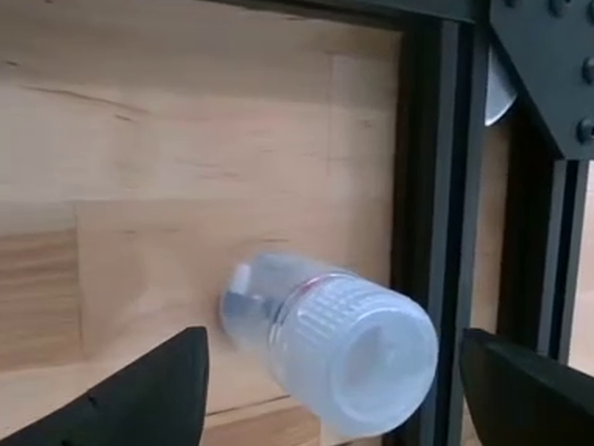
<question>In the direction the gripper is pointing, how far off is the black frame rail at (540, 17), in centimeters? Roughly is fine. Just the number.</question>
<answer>8</answer>
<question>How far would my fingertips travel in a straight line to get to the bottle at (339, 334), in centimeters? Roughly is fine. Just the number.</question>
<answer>1</answer>
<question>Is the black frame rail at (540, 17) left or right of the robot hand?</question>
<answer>right</answer>
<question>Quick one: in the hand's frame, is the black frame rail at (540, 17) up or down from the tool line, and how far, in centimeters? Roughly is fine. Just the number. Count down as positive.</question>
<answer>-7</answer>
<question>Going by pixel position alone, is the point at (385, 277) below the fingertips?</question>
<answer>no</answer>
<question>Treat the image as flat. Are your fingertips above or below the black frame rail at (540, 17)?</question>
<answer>below</answer>
